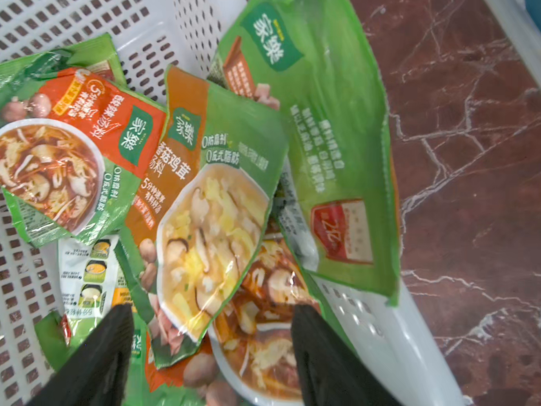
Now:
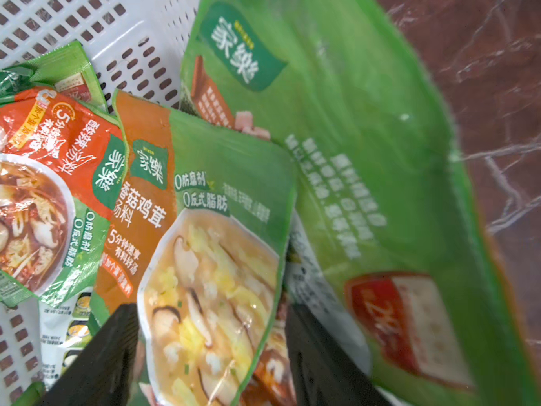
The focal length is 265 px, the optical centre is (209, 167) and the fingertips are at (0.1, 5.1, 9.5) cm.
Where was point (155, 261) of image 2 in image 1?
[175, 205]
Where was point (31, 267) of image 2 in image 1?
[69, 212]
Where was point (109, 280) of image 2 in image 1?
[137, 216]
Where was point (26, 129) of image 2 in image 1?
[67, 99]
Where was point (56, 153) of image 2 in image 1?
[89, 120]
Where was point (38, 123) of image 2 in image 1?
[76, 94]
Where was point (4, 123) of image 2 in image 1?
[49, 94]
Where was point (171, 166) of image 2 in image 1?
[202, 129]
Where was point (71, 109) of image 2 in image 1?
[101, 85]
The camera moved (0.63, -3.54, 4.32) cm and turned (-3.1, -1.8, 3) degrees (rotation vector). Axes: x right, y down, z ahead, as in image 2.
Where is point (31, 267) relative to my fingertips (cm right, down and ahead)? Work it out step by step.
Same point in image 1: (69, 212)
Lens distortion: small
With the camera's turn undone = (69, 212) rotated by (3.1, 1.8, -3) degrees = (83, 204)
Disparity in y = 204 - 267 = -63 px
Pixels from centre = 204 - 167 = 37 px
Depth = (focal length * move down - pixels from centre * move ahead) / disparity = (265 * (-3.54) - 37 * 4.32) / (-63) = (-938.1 - 159.84) / (-63) = -1097.94 / (-63) = 17.4 cm
Right of the camera ~ -11.7 cm
Down from the camera ~ 6.2 cm
Offset = (right, down, depth) - fingertips = (-11.7, 6.2, 17.4) - (0.1, 5.1, 9.5) = (-11.8, 1.1, 7.9) cm
Between the fingers? no
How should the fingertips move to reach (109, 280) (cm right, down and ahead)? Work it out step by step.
Same point in image 1: (137, 216)
Lens distortion: small
With the camera's turn undone = (137, 216) rotated by (3.1, 1.8, -3) degrees = (149, 204)
Disparity in y = 204 - 280 = -76 px
Pixels from centre = 204 - 167 = 37 px
Depth = (focal length * move down - pixels from centre * move ahead) / disparity = (265 * (-3.54) - 37 * 4.32) / (-76) = (-938.1 - 159.84) / (-76) = -1097.94 / (-76) = 14.4 cm
Right of the camera ~ -5.5 cm
Down from the camera ~ 5.8 cm
Offset = (right, down, depth) - fingertips = (-5.5, 5.8, 14.4) - (0.1, 5.1, 9.5) = (-5.6, 0.7, 4.9) cm
Between the fingers? no
